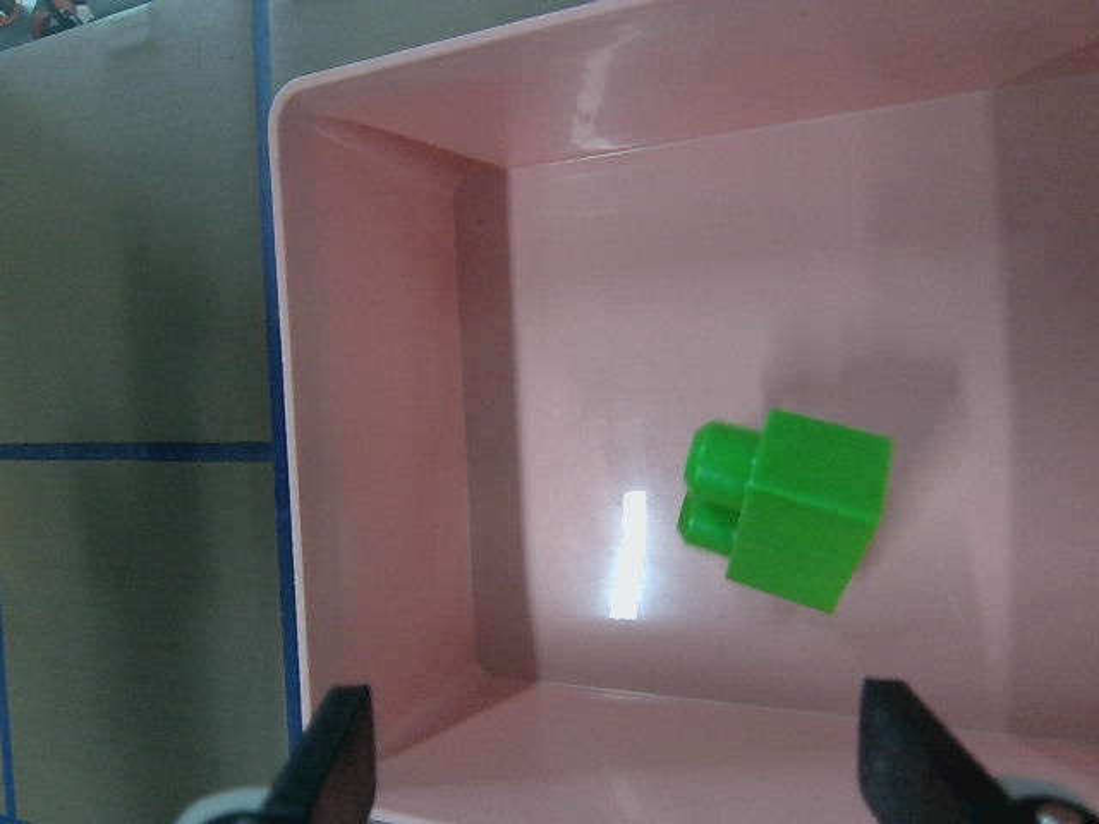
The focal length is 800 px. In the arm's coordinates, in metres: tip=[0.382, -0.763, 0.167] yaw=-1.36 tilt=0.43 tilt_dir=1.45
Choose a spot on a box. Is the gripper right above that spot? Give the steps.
Box: pixel (596, 230)
Going straight down, the gripper lands at: (731, 588)
Gap right in the image ≈ -0.058 m
Gap up in the image ≈ 0.136 m
Image right, in the arm's axes = (cos(yaw), sin(yaw)) = (cos(-1.36), sin(-1.36)) = (0.209, -0.978)
Image up, in the arm's axes = (-sin(yaw), cos(yaw)) = (0.978, 0.209)
Move = gap right * image right + gap up * image up = -0.058 * (0.209, -0.978) + 0.136 * (0.978, 0.209) = (0.121, 0.085) m
Target = tip + move = (0.382, -0.763) + (0.121, 0.085) = (0.503, -0.678) m
Length of the move = sqrt(0.121^2 + 0.085^2) = 0.148 m
Lined up (within 0.02 m)? 0.148 >= 0.02, so no
